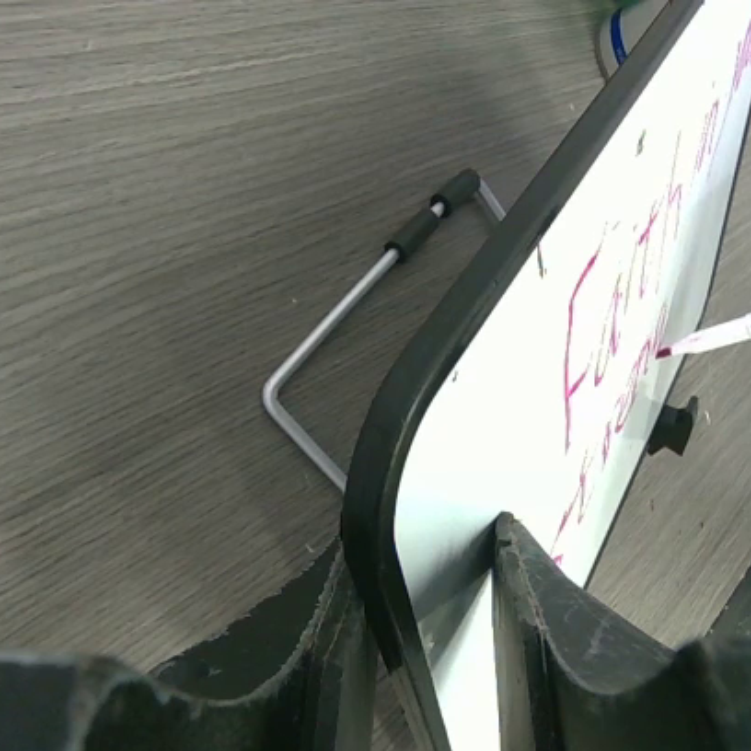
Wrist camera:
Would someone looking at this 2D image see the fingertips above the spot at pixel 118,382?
no
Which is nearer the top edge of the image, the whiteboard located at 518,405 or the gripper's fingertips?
the whiteboard located at 518,405
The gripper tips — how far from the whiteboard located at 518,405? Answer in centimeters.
3.4 centimeters
